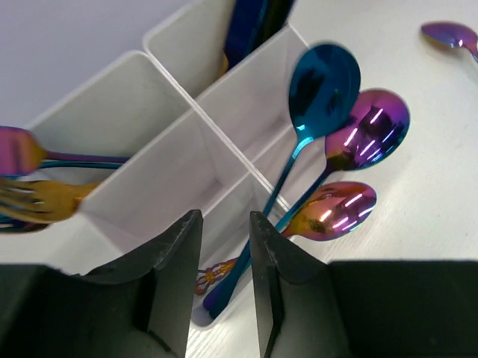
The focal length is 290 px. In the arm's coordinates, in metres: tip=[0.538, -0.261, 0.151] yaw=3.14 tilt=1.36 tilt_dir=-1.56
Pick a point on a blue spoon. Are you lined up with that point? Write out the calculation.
Blue spoon: pixel (324, 86)
Going straight down, the gripper lands at: (237, 257)
Gap right in the picture ≈ 0.055 m
Gap up in the picture ≈ 0.066 m
Picture right, in the arm's axes = (cos(yaw), sin(yaw)) = (cos(3.14), sin(3.14)) = (-1.000, 0.002)
Picture up, in the arm's axes = (-sin(yaw), cos(yaw)) = (-0.002, -1.000)
Move = gap right × picture right + gap up × picture up = 0.055 × (-1.000, 0.002) + 0.066 × (-0.002, -1.000) = (-0.055, -0.066) m
Target = tip + move = (0.538, -0.261) + (-0.055, -0.066) = (0.483, -0.327) m
Length of the move = √((-0.055)² + (-0.066)²) = 0.086 m
Lined up (within 0.02 m)? 0.086 ≥ 0.02, so no
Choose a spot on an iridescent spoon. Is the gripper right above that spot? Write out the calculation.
Iridescent spoon: pixel (452, 33)
Going straight down, the gripper lands at: (237, 257)
Gap right in the picture ≈ 0.235 m
Gap up in the picture ≈ 0.237 m
Picture right, in the arm's axes = (cos(yaw), sin(yaw)) = (cos(3.14), sin(3.14)) = (-1.000, 0.002)
Picture up, in the arm's axes = (-sin(yaw), cos(yaw)) = (-0.002, -1.000)
Move = gap right × picture right + gap up × picture up = 0.235 × (-1.000, 0.002) + 0.237 × (-0.002, -1.000) = (-0.235, -0.237) m
Target = tip + move = (0.538, -0.261) + (-0.235, -0.237) = (0.303, -0.498) m
Length of the move = √((-0.235)² + (-0.237)²) = 0.334 m
Lined up (within 0.02 m)? 0.334 ≥ 0.02, so no
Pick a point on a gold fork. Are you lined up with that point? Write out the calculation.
Gold fork: pixel (43, 201)
Going straight down, the gripper lands at: (237, 257)
Gap right in the picture ≈ -0.091 m
Gap up in the picture ≈ 0.004 m
Picture right, in the arm's axes = (cos(yaw), sin(yaw)) = (cos(3.14), sin(3.14)) = (-1.000, 0.002)
Picture up, in the arm's axes = (-sin(yaw), cos(yaw)) = (-0.002, -1.000)
Move = gap right × picture right + gap up × picture up = -0.091 × (-1.000, 0.002) + 0.004 × (-0.002, -1.000) = (0.091, -0.004) m
Target = tip + move = (0.538, -0.261) + (0.091, -0.004) = (0.629, -0.265) m
Length of the move = √(0.091² + (-0.004)²) = 0.091 m
Lined up (within 0.02 m)? 0.091 ≥ 0.02, so no
